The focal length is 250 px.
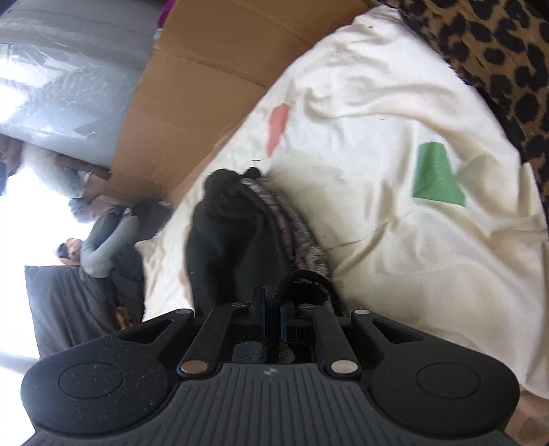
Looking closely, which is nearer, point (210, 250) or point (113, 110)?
point (210, 250)

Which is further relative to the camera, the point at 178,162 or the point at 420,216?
the point at 178,162

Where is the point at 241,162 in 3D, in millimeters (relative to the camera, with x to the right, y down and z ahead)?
(-46, -105, 375)

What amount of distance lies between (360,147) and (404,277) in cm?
10.9

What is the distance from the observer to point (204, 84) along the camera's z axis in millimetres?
365

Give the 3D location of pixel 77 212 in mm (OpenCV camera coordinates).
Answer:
(-680, -70, 706)

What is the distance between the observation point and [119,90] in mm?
418

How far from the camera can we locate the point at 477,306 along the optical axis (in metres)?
0.10

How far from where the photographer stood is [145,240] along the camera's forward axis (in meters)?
0.68

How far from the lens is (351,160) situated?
202 mm

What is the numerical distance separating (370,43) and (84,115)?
2.067 ft

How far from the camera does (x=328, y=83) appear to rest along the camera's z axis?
0.794 feet

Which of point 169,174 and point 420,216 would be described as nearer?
point 420,216

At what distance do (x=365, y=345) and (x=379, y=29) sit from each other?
0.29 metres

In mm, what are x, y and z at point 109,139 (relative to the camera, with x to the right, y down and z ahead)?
(-431, -247, 548)

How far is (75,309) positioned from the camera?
2.153ft

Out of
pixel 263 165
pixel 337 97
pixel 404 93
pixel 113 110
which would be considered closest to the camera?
pixel 404 93

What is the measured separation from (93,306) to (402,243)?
2.942 feet

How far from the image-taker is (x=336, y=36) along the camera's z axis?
9.08 inches

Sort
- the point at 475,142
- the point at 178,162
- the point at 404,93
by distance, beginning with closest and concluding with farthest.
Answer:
the point at 475,142 < the point at 404,93 < the point at 178,162

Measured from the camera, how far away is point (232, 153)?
410 millimetres

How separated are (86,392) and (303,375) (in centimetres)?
5.2

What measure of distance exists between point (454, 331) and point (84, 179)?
90.8cm
